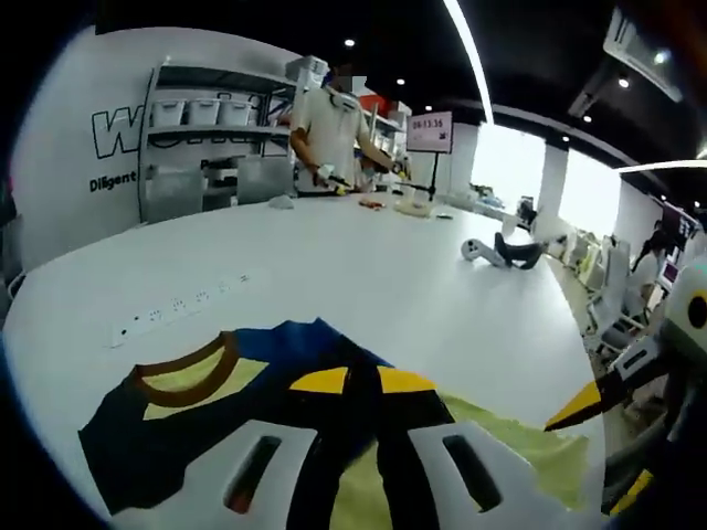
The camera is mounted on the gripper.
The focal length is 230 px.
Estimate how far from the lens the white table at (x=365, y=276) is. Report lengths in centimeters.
Roughly 42.3 centimeters.
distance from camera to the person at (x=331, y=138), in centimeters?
I'd say 116.9 centimeters.
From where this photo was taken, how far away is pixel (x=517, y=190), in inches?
Approximately 167.6 inches.
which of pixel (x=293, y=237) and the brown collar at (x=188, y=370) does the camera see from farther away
pixel (x=293, y=237)
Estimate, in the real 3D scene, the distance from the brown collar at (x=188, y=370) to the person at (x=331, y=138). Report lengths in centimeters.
Somewhere around 128.3 centimeters.
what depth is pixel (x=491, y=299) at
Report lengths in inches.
It's roughly 15.5 inches from the lens.
